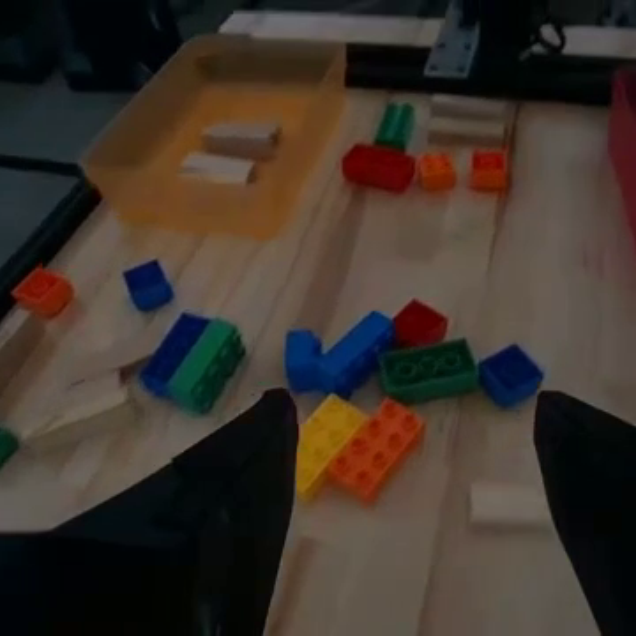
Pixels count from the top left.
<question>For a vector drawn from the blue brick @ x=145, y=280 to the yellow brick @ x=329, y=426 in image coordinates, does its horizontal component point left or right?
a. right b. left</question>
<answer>a</answer>
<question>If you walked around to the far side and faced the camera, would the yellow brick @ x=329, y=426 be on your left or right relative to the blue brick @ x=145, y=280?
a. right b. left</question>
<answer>b</answer>
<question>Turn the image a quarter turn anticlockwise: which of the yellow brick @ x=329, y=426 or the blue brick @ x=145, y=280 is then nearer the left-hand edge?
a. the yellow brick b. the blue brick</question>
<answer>b</answer>
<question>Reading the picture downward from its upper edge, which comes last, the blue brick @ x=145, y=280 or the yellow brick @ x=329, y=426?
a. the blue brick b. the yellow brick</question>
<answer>b</answer>
